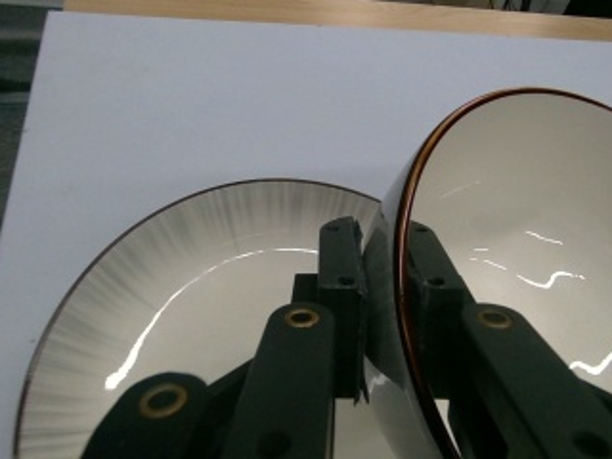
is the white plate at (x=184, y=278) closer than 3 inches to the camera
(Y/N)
N
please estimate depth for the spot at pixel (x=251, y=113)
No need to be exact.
Looks like 11 inches.
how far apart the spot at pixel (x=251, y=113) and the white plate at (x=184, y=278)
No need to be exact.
I'd say 5 inches.
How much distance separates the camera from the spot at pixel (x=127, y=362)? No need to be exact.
7 inches, roughly.
